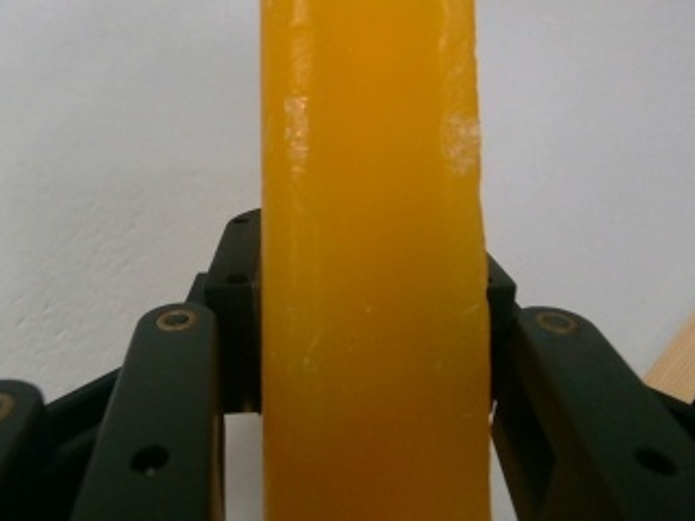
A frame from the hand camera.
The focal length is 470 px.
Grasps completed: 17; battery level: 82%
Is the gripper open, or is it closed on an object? The gripper is closed on an orange-yellow object.
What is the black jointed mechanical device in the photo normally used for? It is normally used for grasping and holding objects.
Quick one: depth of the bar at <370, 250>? 73 millimeters
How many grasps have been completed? 17 grasps
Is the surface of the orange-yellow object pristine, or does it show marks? It shows scuffs and marks.
